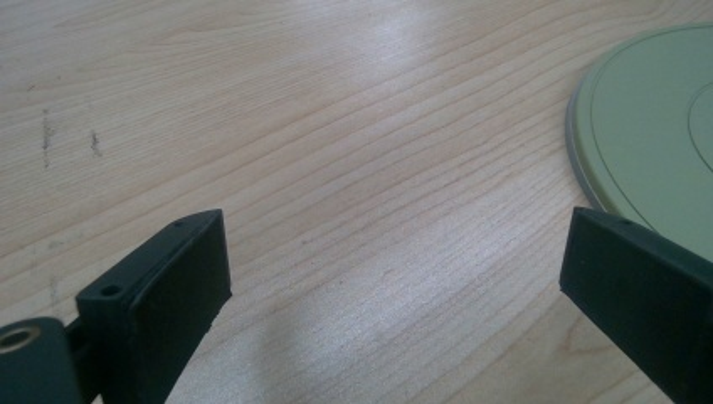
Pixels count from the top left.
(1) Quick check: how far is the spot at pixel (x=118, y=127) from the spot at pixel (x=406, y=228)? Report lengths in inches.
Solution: 5.6
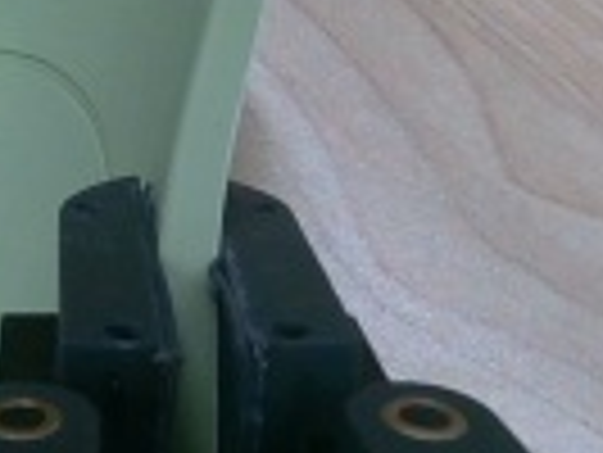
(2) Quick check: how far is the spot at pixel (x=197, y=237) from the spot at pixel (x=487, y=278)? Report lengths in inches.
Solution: 2.9
